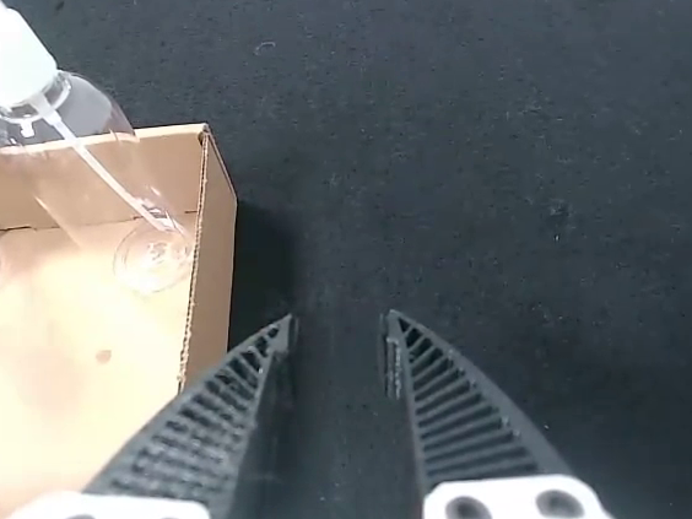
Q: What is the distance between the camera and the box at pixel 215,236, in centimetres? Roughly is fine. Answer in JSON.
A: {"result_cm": 24}
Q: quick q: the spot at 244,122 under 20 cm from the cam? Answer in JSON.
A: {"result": false}
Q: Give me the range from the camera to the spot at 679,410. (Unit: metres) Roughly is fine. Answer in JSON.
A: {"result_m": 0.22}
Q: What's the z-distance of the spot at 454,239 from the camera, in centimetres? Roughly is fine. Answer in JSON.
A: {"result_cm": 26}
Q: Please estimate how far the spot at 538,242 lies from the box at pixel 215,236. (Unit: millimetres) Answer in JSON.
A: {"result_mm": 147}
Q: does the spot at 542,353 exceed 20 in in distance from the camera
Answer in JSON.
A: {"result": false}
